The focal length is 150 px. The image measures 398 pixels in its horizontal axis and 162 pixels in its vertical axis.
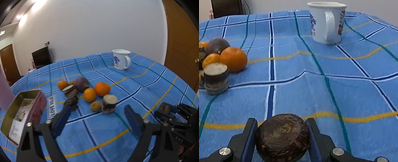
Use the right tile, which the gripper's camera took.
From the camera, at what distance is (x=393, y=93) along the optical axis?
0.187m

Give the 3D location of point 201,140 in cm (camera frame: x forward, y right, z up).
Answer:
(12.7, -9.9, -6.2)

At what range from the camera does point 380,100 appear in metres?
0.178

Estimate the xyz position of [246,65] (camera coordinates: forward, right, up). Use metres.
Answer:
(0.264, -0.094, 0.029)

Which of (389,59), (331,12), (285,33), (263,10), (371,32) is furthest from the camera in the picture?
(263,10)

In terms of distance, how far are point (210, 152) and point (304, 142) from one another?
93mm

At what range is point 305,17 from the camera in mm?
447

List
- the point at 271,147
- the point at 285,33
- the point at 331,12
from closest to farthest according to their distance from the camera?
the point at 271,147
the point at 331,12
the point at 285,33

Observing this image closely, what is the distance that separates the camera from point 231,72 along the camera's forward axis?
24.5 cm

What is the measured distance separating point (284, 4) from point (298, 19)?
1.197 m

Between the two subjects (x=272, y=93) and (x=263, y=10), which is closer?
(x=272, y=93)

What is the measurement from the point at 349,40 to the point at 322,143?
327 mm

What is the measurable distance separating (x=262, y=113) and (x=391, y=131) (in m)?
0.145

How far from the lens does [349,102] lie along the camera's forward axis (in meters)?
0.175

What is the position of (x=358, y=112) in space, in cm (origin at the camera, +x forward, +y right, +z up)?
(16.2, 6.9, -3.6)

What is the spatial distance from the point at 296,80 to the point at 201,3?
3314mm

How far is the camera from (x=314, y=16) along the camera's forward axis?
33.9 cm

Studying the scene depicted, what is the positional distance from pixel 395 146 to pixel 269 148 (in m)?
0.124

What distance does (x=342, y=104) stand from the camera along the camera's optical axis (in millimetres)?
172

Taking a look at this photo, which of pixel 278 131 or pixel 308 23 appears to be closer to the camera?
pixel 278 131

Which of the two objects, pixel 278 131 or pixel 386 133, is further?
pixel 386 133

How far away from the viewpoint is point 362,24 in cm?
39.9

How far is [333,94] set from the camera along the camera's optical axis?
0.596 feet
